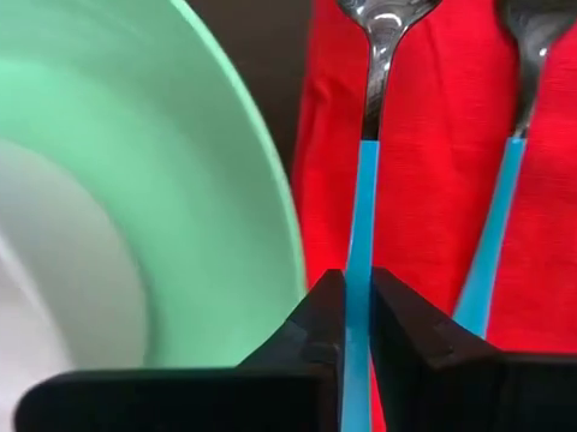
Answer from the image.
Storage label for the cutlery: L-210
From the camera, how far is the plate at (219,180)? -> 14.9 centimetres.
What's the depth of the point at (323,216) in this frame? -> 14.2 centimetres.
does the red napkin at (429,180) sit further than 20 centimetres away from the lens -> No.
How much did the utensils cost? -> The photo can't tell.
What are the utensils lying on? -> They are lying on a red cloth.
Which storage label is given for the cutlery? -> L-210
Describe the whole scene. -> A light green plate with a white round item on it fills the left side. To its right, two metal utensils with blue handles lie over a red cloth. Black gripper fingers reach in from the bottom, around the handle of one utensil.
